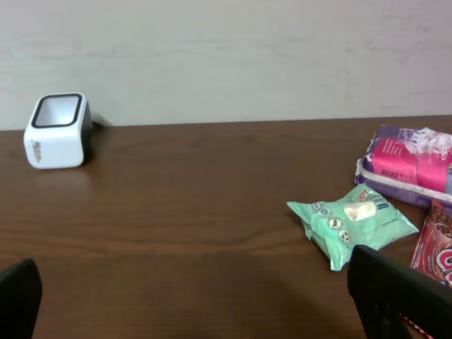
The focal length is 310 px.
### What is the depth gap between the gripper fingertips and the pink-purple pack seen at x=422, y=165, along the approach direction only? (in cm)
roughly 25.3 cm

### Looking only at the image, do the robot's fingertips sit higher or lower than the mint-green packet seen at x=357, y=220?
lower

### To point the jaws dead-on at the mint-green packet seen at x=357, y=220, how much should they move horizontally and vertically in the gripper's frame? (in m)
right by 0.171 m, then down by 0.104 m

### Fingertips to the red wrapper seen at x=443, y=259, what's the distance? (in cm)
roughly 30.6 cm

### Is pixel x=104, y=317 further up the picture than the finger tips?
no

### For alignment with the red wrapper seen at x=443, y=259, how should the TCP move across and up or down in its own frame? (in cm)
right by 23.8 cm, then down by 12.2 cm

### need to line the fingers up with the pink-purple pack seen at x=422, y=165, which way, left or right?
right

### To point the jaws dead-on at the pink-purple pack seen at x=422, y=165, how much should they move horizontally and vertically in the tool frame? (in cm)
right by 27.4 cm, then down by 7.2 cm

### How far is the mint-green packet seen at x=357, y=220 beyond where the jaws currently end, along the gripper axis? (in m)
roughly 0.186 m

